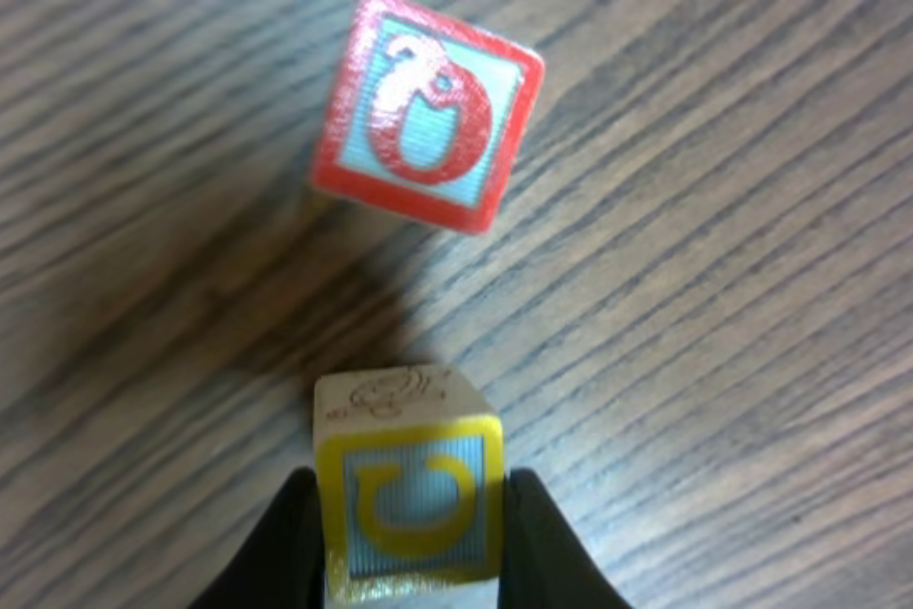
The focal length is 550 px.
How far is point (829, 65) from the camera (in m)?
0.121
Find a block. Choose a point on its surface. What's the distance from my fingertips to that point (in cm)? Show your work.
Where the fingertips would meet: pixel (398, 500), depth ≈ 9.5 cm
Block: pixel (438, 83), depth ≈ 8.2 cm
Forward = object depth - fingertip depth = 8.2 - 9.5 = -1.3 cm
Right of the fingertips ≈ 0.6 cm
Down from the fingertips ≈ -6.7 cm
Straight-line distance = √(forward² + right² + down²) = √((-1.3)² + 0.6² + (-6.7)²) = 6.9 cm
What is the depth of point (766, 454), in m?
0.142
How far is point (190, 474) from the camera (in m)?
0.122
